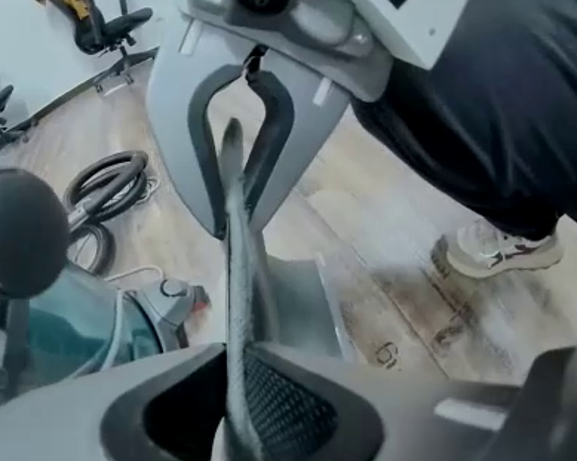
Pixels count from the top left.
**What's the camera depth reading for the spot at pixel x=91, y=80 in cm?**
136.7 centimeters

**Compute the depth of the spot at pixel x=233, y=366 in camera coordinates. Answer in cm.**
9.8 centimeters

**Let me check the distance from the spot at pixel x=344, y=65 to the spot at pixel x=45, y=68. Answer in cm.**
277.5 centimeters

**The spot at pixel x=344, y=65: more than 20 centimeters from the lens or not? (Y/N)**
N

**By how much does the camera's distance to the spot at pixel x=45, y=68 exceed its distance to the spot at pixel x=153, y=312 in cm?**
74.2 centimeters

**Calculate the distance from the spot at pixel x=233, y=366 to the spot at pixel x=389, y=334. Answer in cm.**
35.4 centimeters

**Which is nearer to us in this shot, the spot at pixel x=356, y=424 or the spot at pixel x=389, y=334?**
the spot at pixel x=356, y=424

